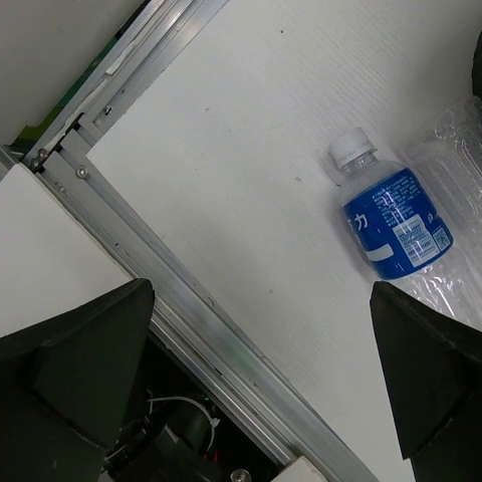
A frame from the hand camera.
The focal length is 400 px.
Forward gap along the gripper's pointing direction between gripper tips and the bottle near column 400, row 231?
Approximately 10.7 cm.

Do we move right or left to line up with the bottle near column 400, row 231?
Right, as far as I can tell.

